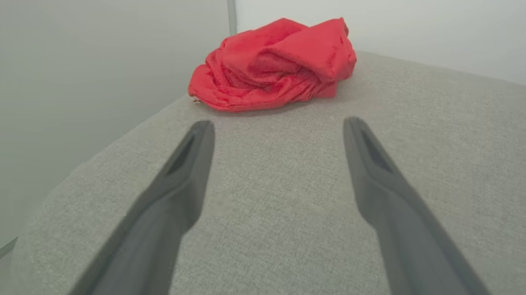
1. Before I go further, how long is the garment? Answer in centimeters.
19.6
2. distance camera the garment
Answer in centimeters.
35.4
